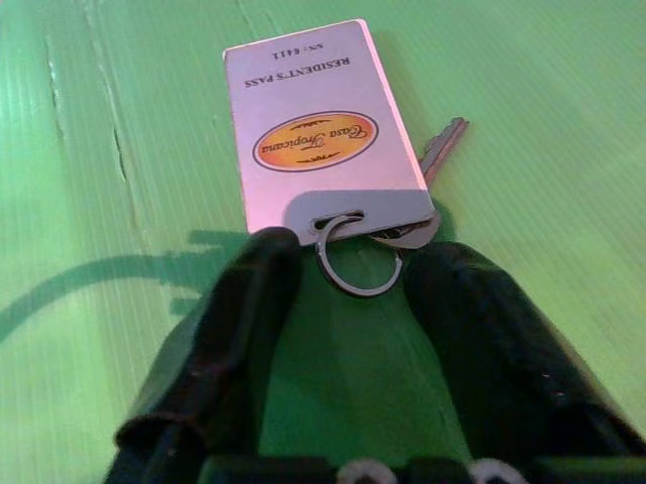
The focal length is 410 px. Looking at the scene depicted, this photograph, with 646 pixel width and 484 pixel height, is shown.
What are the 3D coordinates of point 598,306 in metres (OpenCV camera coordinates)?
(0.069, 0.017, 0.103)

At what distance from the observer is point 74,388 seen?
0.102 metres

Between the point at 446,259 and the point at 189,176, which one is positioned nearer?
the point at 446,259

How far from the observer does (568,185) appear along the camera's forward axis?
120 mm

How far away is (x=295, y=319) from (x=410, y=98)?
8.3cm

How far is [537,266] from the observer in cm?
10.9

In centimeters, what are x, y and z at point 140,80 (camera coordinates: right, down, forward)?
(-6.7, -5.8, 15.0)

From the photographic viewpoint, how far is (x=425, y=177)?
0.388 ft

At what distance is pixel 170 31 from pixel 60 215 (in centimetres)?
8.5

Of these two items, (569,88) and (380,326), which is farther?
(569,88)

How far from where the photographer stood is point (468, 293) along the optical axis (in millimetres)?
74

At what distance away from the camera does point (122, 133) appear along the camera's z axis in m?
0.140

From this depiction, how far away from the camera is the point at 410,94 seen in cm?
13.7

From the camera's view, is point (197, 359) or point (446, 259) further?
point (446, 259)

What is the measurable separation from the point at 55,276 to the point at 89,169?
38 mm

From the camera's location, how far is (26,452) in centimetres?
9.6

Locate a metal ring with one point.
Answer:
(356, 263)

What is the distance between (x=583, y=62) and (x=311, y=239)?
0.118 meters
